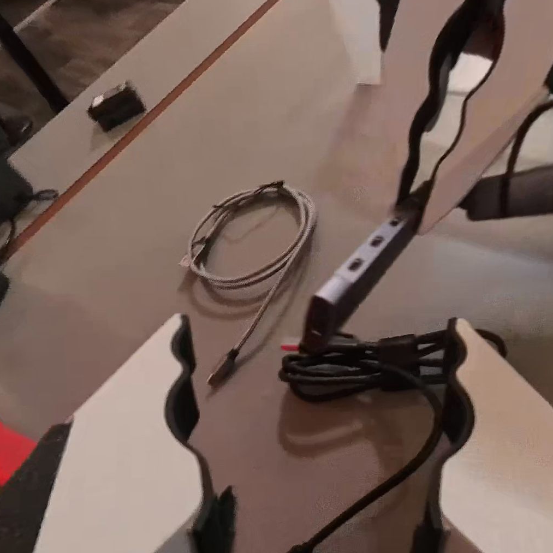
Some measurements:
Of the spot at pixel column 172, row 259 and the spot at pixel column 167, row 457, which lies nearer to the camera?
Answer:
Looks like the spot at pixel column 167, row 457.
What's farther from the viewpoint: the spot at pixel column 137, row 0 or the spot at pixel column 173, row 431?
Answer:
The spot at pixel column 137, row 0 is farther.
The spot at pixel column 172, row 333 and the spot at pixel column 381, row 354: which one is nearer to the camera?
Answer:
Pretty sure it's the spot at pixel column 172, row 333.
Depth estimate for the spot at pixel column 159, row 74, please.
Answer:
That's 627 millimeters.
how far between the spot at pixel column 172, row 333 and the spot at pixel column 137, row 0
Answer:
I'd say 3504 millimeters.
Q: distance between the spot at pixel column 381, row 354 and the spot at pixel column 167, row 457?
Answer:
I get 185 millimeters.
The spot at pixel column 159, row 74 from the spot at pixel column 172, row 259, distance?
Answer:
They're about 324 millimeters apart.
